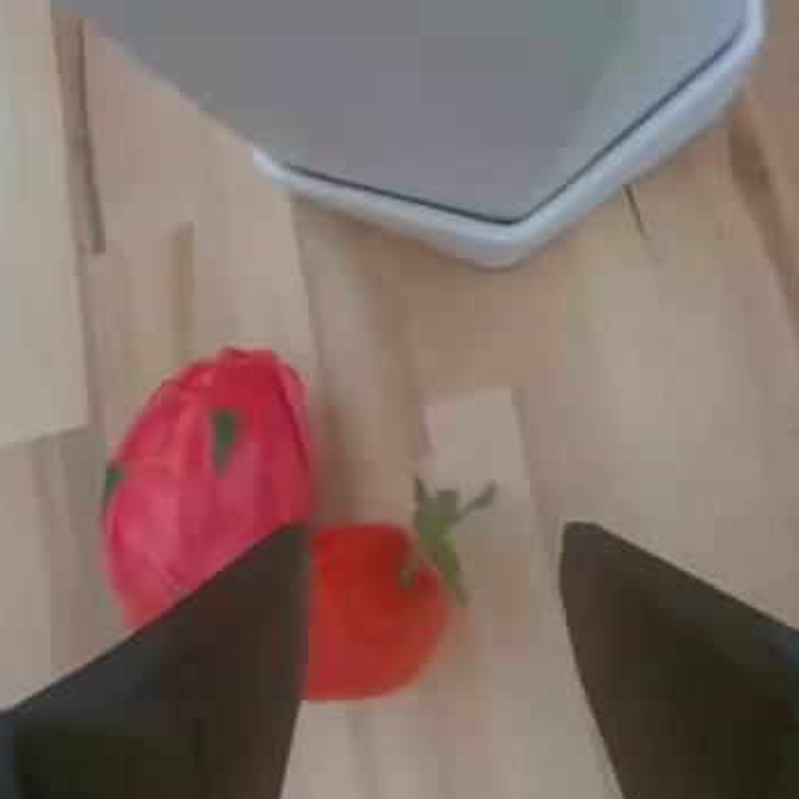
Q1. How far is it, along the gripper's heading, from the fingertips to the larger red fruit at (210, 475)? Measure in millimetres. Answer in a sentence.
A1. Looking down the gripper's axis, the fingertips are behind the larger red fruit at (210, 475) by 47 mm.

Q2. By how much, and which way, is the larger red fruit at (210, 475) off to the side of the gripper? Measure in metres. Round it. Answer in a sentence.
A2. The arm's lateral step to align the jaws with the larger red fruit at (210, 475) is 0.05 m to the left.

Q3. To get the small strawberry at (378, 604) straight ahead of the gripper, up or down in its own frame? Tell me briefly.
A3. The gripper should go down.

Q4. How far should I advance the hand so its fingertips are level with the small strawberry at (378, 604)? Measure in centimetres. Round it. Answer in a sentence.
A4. The forward offset of the small strawberry at (378, 604) from the gripper's fingertips along the gripper's pointing direction is 4 cm.

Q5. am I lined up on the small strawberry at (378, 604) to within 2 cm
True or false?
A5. False.

